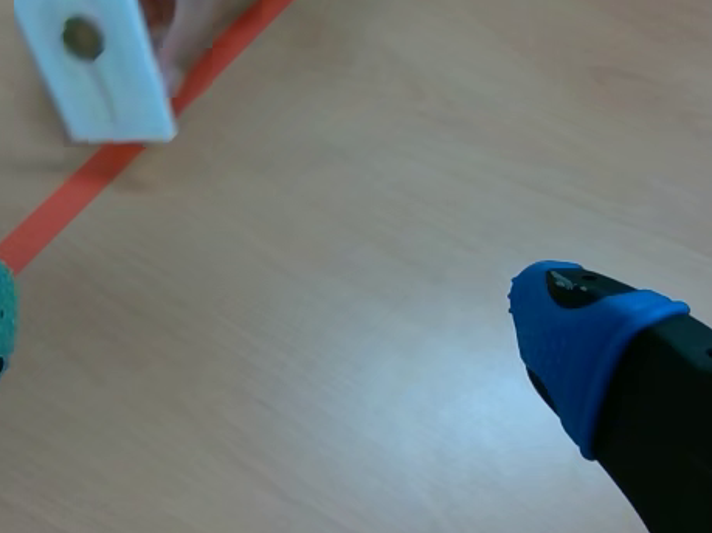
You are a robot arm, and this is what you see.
direct distance the spot at pixel 287,92–the spot at pixel 50,385 (inches): 9
depth of the spot at pixel 177,188 (inches): 13
measured depth of the spot at pixel 387,408 (inches): 12
direct distance the spot at pixel 90,124–the spot at pixel 459,239 (inches): 8
proximity winner the spot at pixel 100,13 vs the spot at pixel 459,239: spot at pixel 100,13
the spot at pixel 50,385 range from camera (inches): 11
the spot at pixel 287,92 vs the spot at pixel 90,124 depth delta (inches): 3
the spot at pixel 387,408 ↔ the spot at pixel 100,13 distance (inches): 9
